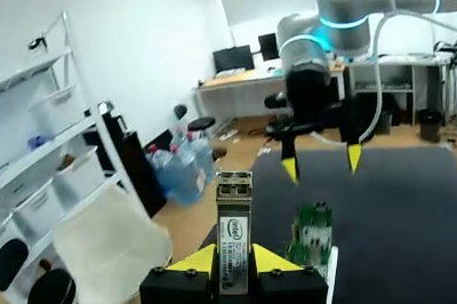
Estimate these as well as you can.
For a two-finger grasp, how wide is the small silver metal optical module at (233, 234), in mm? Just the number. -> 16
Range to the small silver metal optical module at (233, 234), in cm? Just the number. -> 11.2
